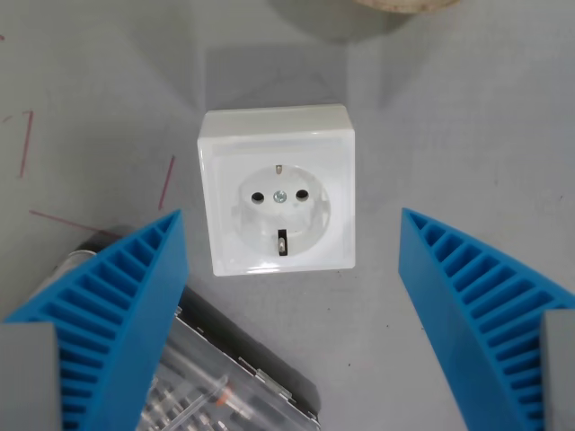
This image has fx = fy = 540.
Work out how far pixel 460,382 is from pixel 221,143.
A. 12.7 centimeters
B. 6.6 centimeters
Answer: A. 12.7 centimeters
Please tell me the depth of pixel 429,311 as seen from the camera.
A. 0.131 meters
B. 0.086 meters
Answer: A. 0.131 meters
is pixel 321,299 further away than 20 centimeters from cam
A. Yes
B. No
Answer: A. Yes
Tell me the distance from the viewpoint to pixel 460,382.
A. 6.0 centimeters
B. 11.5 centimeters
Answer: B. 11.5 centimeters
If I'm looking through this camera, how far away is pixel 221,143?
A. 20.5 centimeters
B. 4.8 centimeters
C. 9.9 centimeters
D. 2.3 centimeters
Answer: A. 20.5 centimeters
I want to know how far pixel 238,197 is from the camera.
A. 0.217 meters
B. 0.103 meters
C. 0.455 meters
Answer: A. 0.217 meters
